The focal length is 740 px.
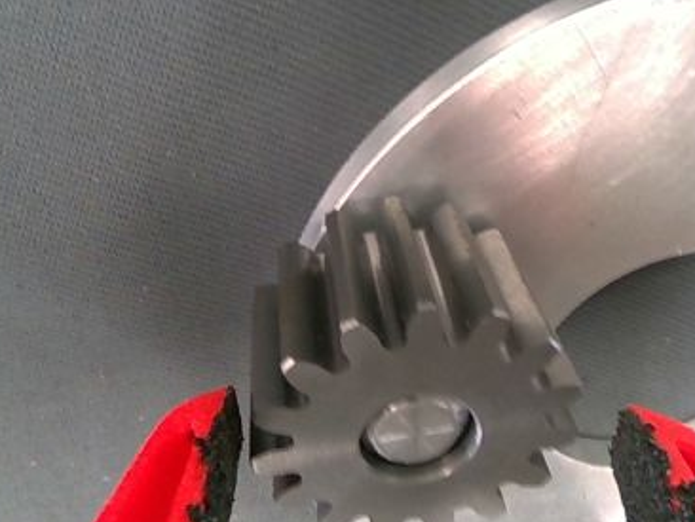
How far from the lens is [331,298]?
0.091m

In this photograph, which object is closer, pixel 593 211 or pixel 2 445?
pixel 593 211

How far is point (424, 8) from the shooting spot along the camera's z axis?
0.315 feet

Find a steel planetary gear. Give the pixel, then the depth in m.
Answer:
(411, 393), 0.085 m

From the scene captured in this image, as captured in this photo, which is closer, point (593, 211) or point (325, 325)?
point (325, 325)

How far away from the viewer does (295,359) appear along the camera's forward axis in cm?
8.1

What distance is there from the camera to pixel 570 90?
99 mm

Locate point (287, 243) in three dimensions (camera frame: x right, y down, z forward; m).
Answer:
(-0.009, -0.003, 0.114)

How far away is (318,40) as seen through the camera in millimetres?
97

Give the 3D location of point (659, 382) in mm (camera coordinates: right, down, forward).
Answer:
(59, 23, 139)

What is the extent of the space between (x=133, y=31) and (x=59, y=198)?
0.090 feet

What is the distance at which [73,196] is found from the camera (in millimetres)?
106

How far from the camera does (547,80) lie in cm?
9.8

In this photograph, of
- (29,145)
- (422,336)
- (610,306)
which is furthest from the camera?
(610,306)

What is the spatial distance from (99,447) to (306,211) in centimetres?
6.1

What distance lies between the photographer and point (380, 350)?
0.081 metres

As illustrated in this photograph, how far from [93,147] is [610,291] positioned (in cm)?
8.5

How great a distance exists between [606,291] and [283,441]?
65mm
